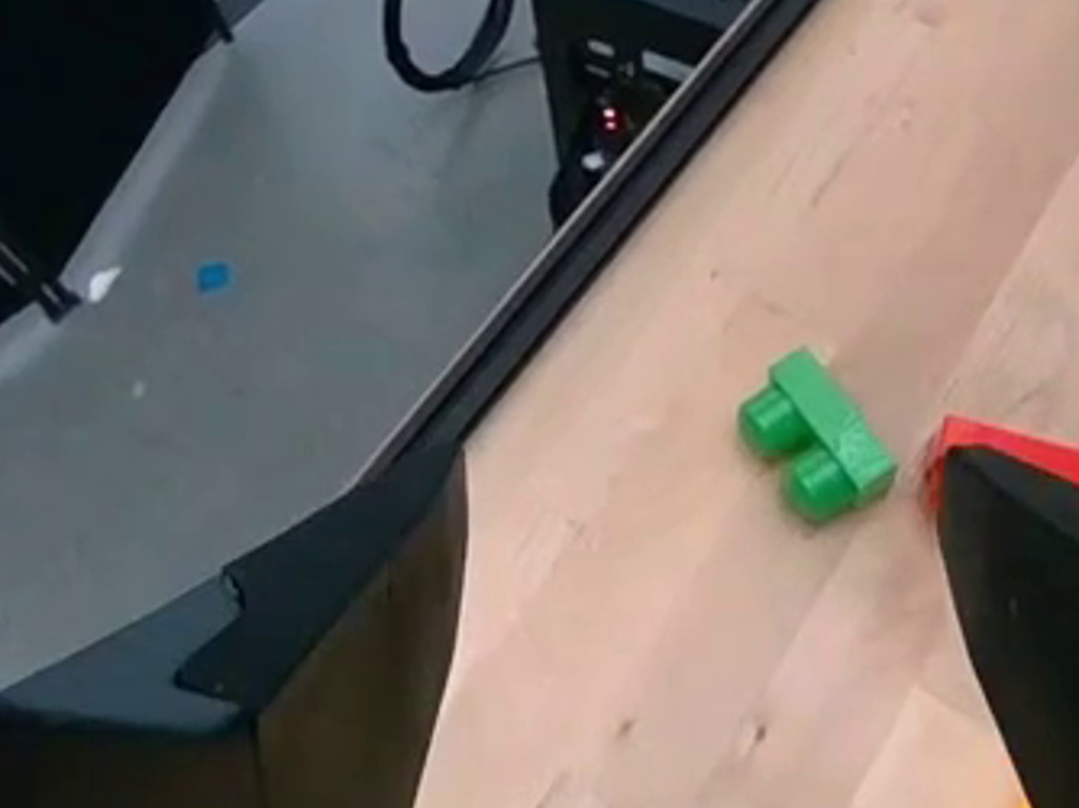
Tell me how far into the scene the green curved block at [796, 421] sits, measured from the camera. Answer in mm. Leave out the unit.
430
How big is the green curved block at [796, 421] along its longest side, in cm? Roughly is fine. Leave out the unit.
6
